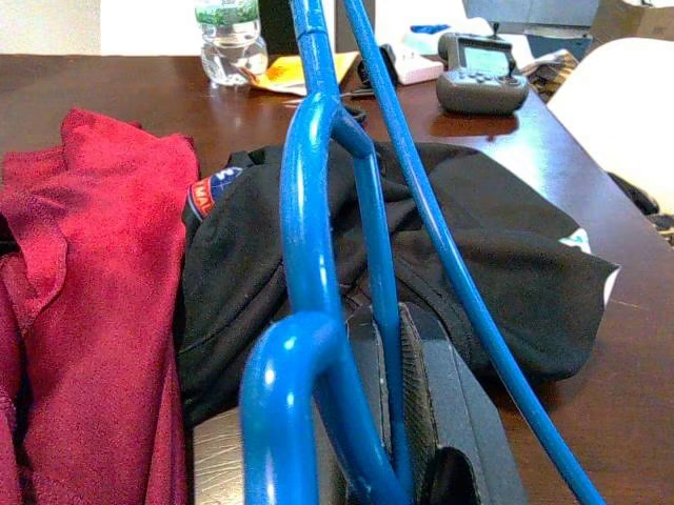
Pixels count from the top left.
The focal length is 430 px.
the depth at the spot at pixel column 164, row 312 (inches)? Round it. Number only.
8
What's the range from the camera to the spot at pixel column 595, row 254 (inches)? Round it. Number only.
11
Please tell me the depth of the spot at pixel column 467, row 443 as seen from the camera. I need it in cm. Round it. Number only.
6
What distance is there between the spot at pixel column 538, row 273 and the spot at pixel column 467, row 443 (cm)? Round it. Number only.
16
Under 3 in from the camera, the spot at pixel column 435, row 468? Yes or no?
Yes.
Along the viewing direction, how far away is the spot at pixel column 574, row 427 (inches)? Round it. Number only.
8
